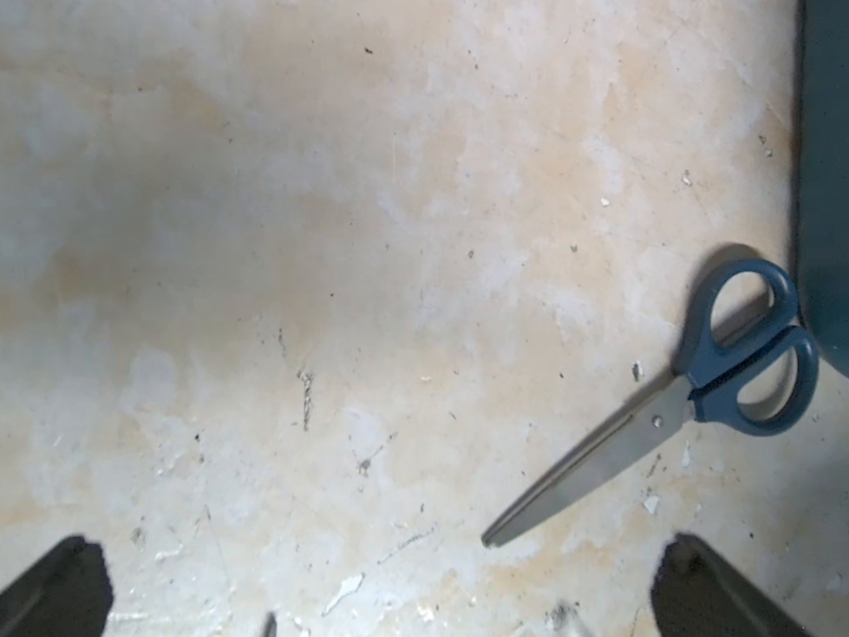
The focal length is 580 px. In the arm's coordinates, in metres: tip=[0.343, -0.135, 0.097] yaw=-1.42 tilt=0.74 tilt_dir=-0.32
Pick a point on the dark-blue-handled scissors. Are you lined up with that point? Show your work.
Dark-blue-handled scissors: at (709, 377)
Going straight down, the gripper lands at: (285, 468)
Error right in the picture ≈ 0.161 m
Error up in the picture ≈ 0.021 m
Picture right, in the arm's axes = (cos(yaw), sin(yaw)) = (cos(-1.42), sin(-1.42)) = (0.150, -0.989)
Picture up, in the arm's axes = (-sin(yaw), cos(yaw)) = (0.989, 0.150)
Move = error right · picture right + error up · picture up = 0.161 · (0.150, -0.989) + 0.021 · (0.989, 0.150) = (0.045, -0.156) m
Target = tip + move = (0.343, -0.135) + (0.045, -0.156) = (0.388, -0.291) m
Length of the move = √(0.045² + (-0.156)²) = 0.162 m
Lined up (within 0.02 m)? 0.162 ≥ 0.02, so no
